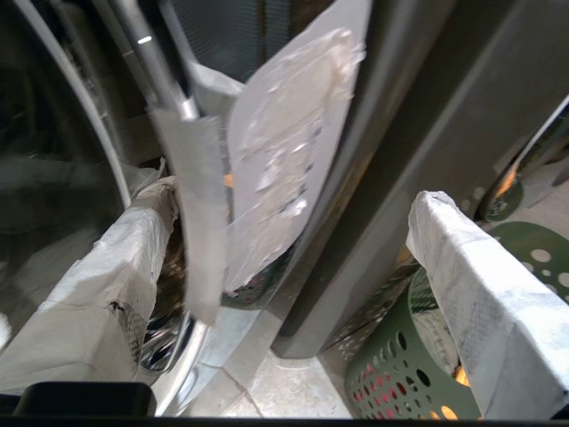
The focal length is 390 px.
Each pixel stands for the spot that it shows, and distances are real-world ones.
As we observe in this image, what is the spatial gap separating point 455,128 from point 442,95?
0.110ft

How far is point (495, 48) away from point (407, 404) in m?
0.37

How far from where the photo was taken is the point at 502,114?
0.24m

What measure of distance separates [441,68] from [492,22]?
0.088 ft

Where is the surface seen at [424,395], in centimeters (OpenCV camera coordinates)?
(13.8, 18.1, 38.9)

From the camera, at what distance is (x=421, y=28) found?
17.6cm

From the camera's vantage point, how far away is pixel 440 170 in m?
0.27

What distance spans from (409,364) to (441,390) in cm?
4.1

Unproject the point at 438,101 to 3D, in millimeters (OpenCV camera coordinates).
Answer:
(80, -59, 209)

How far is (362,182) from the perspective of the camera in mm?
268

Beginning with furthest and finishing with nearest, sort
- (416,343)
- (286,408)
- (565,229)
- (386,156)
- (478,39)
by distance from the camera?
1. (565,229)
2. (286,408)
3. (416,343)
4. (386,156)
5. (478,39)

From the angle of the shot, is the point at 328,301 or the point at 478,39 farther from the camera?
the point at 328,301

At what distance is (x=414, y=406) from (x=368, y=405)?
131mm

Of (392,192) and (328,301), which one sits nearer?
(392,192)

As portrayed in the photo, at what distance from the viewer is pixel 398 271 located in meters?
0.44

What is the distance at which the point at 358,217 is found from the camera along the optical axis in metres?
0.30

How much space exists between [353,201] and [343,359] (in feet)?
1.40

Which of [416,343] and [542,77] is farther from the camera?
[416,343]

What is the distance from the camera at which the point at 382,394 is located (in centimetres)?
47.5

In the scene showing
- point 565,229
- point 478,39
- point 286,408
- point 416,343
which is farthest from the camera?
point 565,229

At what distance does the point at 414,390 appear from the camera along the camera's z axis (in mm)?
403

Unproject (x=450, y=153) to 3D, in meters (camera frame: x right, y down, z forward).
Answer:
(0.105, -0.039, 0.254)

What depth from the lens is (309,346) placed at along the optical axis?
1.874 feet
